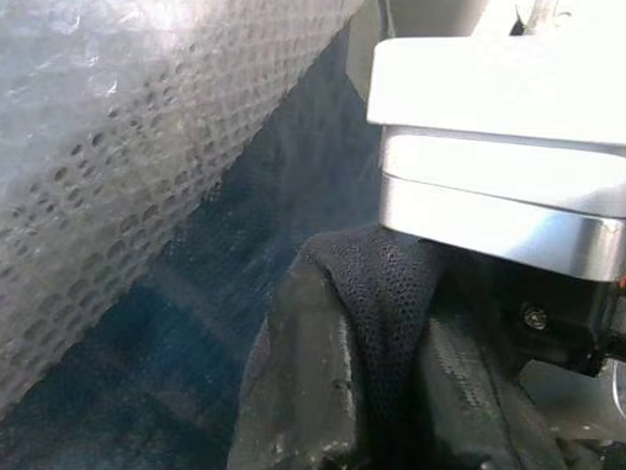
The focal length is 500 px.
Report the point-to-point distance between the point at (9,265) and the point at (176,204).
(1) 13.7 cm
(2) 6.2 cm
(2) 6.2 cm
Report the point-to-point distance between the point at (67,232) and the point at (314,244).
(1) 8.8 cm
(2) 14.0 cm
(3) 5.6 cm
(1) 8.8 cm
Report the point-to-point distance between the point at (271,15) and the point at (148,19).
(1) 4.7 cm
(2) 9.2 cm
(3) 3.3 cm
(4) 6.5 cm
(4) 6.5 cm
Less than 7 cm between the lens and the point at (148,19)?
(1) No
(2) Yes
(1) No
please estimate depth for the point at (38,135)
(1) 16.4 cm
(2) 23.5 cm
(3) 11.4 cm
(3) 11.4 cm
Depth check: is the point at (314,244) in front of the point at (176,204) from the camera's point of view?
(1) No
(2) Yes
(2) Yes
